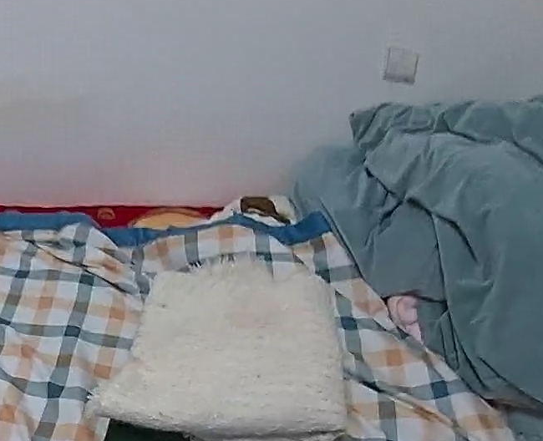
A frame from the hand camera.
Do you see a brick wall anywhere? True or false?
False
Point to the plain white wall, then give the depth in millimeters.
x=119, y=32, 987 mm
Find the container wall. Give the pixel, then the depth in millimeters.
Not found
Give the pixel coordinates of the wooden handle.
Not in the image
